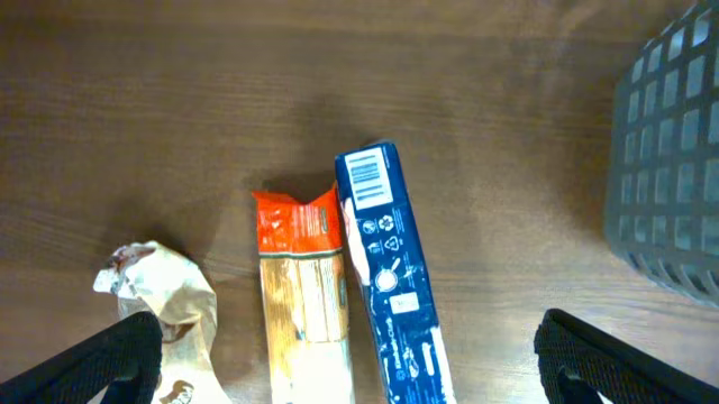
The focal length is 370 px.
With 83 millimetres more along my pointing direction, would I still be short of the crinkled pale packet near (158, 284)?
yep
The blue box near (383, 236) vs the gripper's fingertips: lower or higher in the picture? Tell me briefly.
The blue box near (383, 236) is higher in the picture.
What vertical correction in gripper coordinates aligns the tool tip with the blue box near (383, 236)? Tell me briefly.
Move the gripper 0.082 metres down.
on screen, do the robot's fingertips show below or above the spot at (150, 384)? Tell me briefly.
The robot's fingertips appear above the spot at (150, 384) in the photo.
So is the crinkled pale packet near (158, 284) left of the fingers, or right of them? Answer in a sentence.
To bring the tool in line with the crinkled pale packet near (158, 284), nudge it left.
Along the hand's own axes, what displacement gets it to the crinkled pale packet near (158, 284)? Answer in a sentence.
The gripper should go 0.190 metres left, 0.148 metres down and 0.202 metres forward.
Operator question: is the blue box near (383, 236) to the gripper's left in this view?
nope
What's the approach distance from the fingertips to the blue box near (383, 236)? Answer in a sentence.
Along the gripper's pointing direction, the blue box near (383, 236) lies ahead of the fingertips by 0.183 metres.
